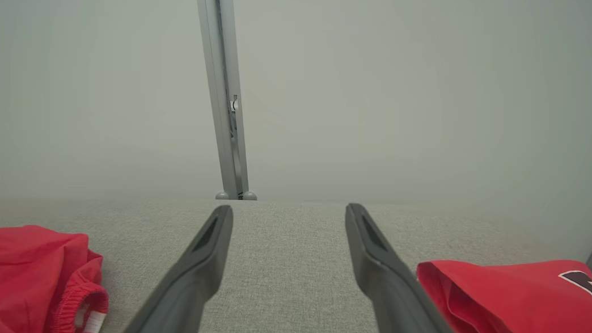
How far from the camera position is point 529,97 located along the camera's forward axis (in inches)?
24.37

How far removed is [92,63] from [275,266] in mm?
713

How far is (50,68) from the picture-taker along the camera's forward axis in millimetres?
695

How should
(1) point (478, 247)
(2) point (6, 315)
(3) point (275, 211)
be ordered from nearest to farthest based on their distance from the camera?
(2) point (6, 315)
(1) point (478, 247)
(3) point (275, 211)

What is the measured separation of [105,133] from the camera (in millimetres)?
749

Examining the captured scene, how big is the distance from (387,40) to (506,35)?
0.770 feet

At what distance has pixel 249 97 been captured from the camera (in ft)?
2.273

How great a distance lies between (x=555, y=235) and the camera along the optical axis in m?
0.724

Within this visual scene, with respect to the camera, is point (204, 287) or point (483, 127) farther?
point (483, 127)

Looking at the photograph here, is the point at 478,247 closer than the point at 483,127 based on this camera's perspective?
Yes

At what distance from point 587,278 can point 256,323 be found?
12.58 inches

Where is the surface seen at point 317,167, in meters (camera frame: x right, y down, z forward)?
(0.056, 0.004, 0.738)

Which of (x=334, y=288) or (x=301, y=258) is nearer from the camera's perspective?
(x=334, y=288)

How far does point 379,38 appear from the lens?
616 mm

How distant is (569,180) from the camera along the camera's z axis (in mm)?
668

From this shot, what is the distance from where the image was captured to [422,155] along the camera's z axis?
0.693 metres

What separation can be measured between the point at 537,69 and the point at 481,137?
16.8 cm

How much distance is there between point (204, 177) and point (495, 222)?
0.658 meters

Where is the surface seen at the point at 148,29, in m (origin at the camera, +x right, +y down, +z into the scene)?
(-0.338, -0.312, 0.646)

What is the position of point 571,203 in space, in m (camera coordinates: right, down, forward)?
(0.682, 0.091, 0.687)

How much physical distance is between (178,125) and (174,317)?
73.0 cm

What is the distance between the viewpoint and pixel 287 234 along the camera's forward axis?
1.211 feet

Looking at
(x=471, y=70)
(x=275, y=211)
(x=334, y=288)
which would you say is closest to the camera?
(x=334, y=288)
